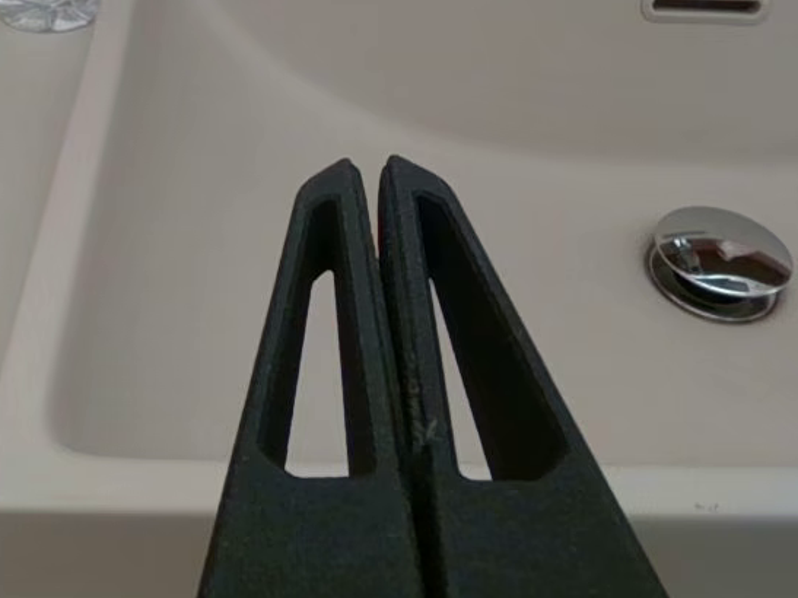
To push the drain plug off the nearer of the photo's left and right edges, which side of it do I poke, left or right?
Left.

Turning the photo upside down by flipping it top to bottom, on which side would the drain plug appear, left or right?
Right.

